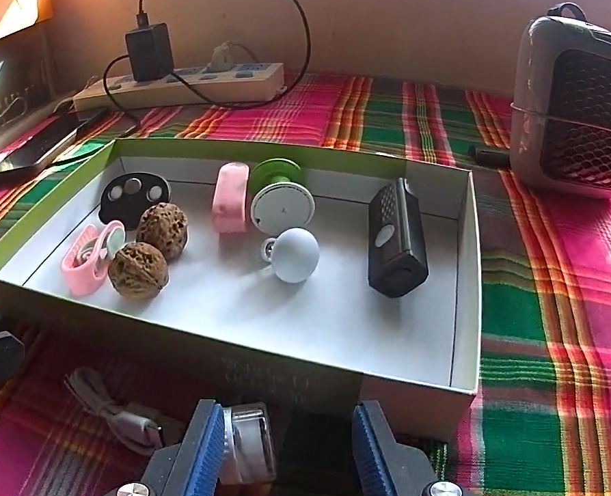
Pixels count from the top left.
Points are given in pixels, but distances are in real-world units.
dist the spot at pixel column 39, row 49 to the spot at pixel column 561, row 167: 68 cm.
Distance (the spot at pixel column 486, row 85, the spot at pixel column 316, row 436): 48 cm.
camera depth of the spot at pixel column 39, row 49: 50 cm.
d(the spot at pixel column 92, row 67, the spot at pixel column 24, row 343): 54 cm.
the spot at pixel column 486, row 85 range from camera: 47 cm.
